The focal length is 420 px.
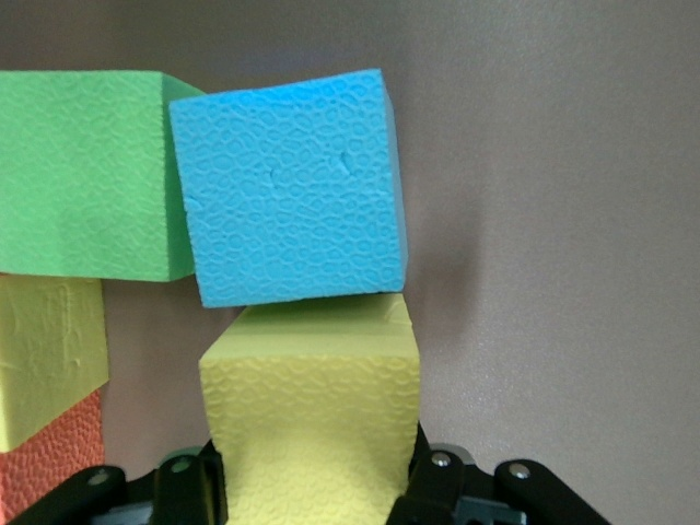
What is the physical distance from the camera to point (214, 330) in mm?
191

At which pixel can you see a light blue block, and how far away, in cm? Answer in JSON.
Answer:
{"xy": [290, 185], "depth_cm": 11.3}

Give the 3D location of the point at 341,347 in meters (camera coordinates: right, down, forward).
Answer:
(-0.003, 0.022, 0.112)

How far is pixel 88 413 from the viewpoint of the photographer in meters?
0.195

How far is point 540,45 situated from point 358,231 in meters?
0.108

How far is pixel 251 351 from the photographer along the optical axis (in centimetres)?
11.1

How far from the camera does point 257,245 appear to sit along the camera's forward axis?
0.117 meters

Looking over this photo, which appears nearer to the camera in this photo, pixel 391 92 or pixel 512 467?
pixel 512 467

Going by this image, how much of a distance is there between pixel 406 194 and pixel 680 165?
0.101 meters

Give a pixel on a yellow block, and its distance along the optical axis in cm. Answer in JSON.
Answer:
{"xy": [312, 410], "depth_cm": 11.0}

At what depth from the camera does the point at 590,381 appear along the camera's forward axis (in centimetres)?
17.2

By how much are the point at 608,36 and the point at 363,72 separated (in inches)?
4.19

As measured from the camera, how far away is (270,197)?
11.4 centimetres

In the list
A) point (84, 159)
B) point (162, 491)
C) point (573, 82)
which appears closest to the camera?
point (162, 491)

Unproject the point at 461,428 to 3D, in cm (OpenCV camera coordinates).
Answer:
(4.7, 7.1, 18.3)

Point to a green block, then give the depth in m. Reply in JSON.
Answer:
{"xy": [82, 175], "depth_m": 0.121}

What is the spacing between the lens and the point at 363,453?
0.113 meters

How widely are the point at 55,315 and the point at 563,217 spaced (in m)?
0.202

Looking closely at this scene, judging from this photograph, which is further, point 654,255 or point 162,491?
point 654,255

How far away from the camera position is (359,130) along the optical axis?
10.9 cm
